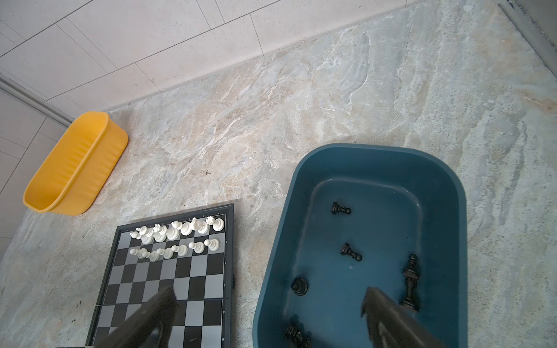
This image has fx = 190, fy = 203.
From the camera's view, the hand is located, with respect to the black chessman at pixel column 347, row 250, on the left.
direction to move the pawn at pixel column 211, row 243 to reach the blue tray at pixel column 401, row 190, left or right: right
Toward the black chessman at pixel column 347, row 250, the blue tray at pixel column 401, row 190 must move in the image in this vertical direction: down.
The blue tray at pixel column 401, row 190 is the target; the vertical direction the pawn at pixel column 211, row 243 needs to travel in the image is up.
